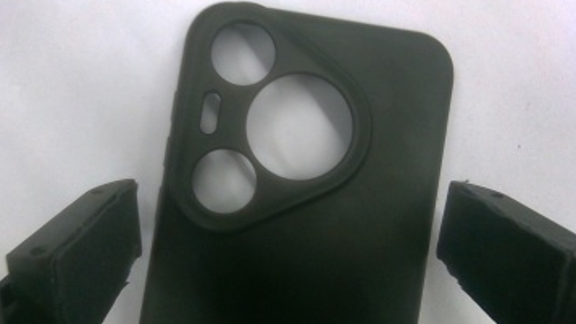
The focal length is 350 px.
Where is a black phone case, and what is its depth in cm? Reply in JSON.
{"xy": [286, 279], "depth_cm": 10.0}
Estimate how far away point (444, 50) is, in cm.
10.2
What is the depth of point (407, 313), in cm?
10.1
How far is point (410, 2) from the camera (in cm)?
11.2
